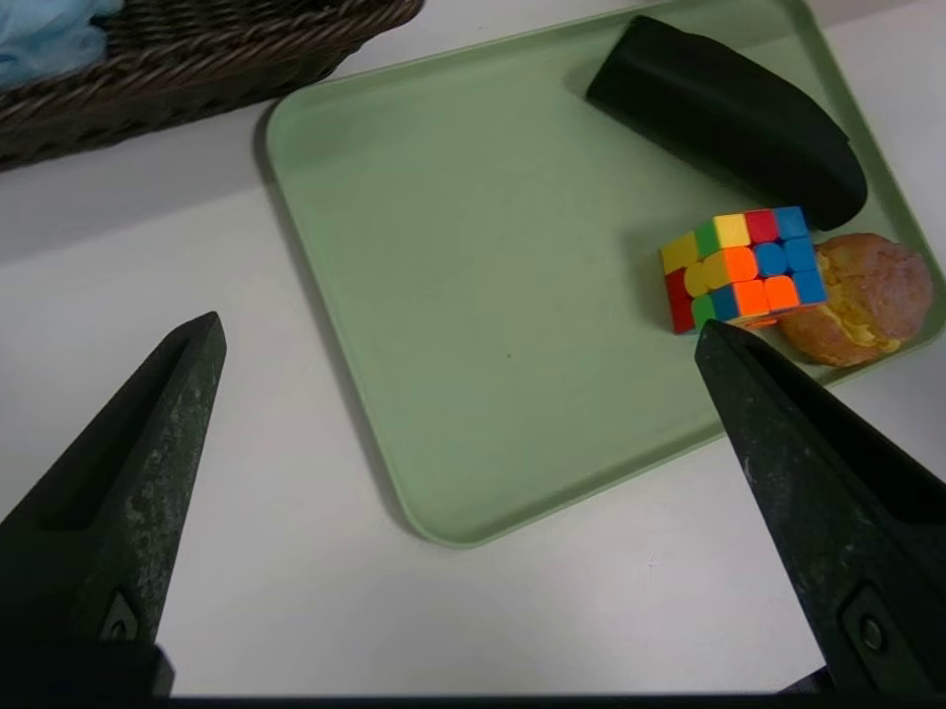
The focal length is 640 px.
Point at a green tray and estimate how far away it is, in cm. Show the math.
Location: (487, 207)
Endpoints: (463, 51), (627, 477)
Size in the image = sqrt((627 - 463)^2 + (477 - 51)^2) = 456 px
Actual size ≈ 27.2 cm
Distance from the camera = focal length * actual size / size in the image = 640 * 27.2 / 456 = 38.2 cm
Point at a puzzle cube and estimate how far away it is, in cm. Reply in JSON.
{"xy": [738, 263], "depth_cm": 33.0}
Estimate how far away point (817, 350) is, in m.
0.367
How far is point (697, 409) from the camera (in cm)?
37.1
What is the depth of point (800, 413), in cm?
9.4
